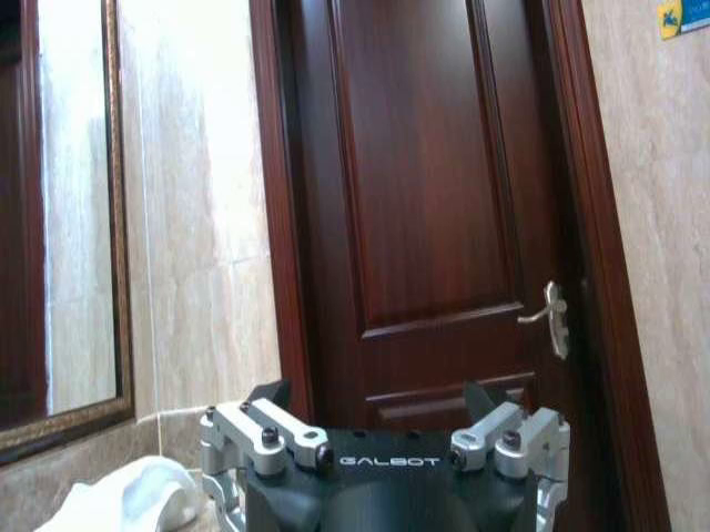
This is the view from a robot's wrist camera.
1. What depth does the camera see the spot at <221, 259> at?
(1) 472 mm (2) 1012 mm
2
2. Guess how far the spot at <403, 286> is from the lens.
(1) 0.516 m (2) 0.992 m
2
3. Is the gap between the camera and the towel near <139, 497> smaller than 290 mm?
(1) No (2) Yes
1
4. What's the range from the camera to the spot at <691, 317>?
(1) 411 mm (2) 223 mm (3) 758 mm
3
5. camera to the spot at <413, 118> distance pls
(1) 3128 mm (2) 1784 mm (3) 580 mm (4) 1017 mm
4
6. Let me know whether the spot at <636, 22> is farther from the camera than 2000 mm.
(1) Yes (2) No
2
